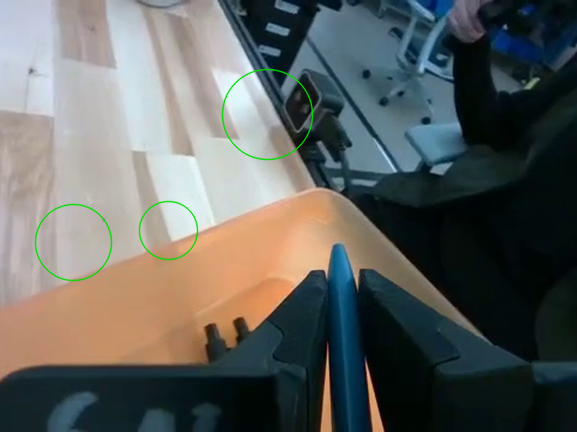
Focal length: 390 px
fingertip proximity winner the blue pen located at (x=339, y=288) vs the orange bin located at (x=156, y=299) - the blue pen
